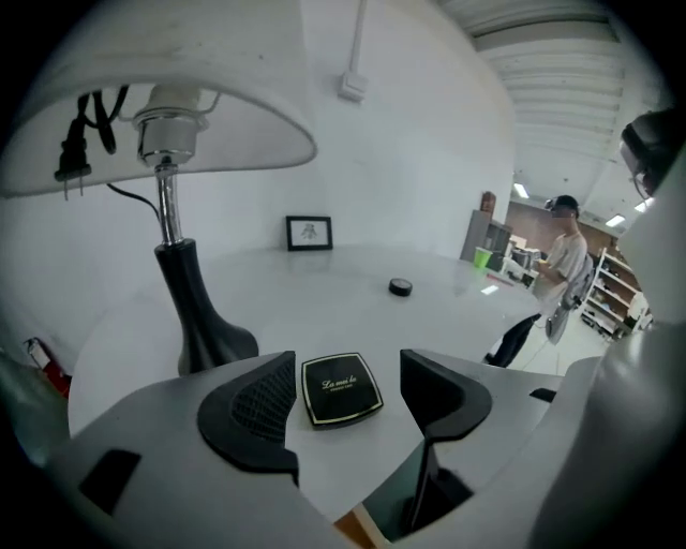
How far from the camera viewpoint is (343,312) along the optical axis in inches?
10.21

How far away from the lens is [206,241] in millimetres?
402

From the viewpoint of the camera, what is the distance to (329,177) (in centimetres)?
49.7

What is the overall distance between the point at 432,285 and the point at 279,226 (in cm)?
48.5

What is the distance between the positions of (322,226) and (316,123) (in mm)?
344

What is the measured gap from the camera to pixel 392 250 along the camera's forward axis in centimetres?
63.8

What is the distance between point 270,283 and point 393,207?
0.58 meters

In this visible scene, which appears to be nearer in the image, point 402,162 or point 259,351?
point 259,351

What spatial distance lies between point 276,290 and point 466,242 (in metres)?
1.26

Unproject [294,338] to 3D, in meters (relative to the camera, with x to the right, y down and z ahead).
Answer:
(-0.070, 0.085, 0.199)

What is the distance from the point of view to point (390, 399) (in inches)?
5.37

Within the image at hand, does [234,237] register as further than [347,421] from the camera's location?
Yes

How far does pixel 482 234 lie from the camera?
2.972 feet

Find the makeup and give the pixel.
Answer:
(341, 389)

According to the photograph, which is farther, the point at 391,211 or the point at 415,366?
the point at 391,211

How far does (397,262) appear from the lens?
1.676 ft

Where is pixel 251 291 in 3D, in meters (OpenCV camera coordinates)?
(-0.182, 0.034, 0.280)

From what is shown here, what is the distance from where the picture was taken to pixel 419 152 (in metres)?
0.59

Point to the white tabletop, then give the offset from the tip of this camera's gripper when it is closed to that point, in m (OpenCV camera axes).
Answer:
(354, 301), offset (0.004, -0.002, 0.180)
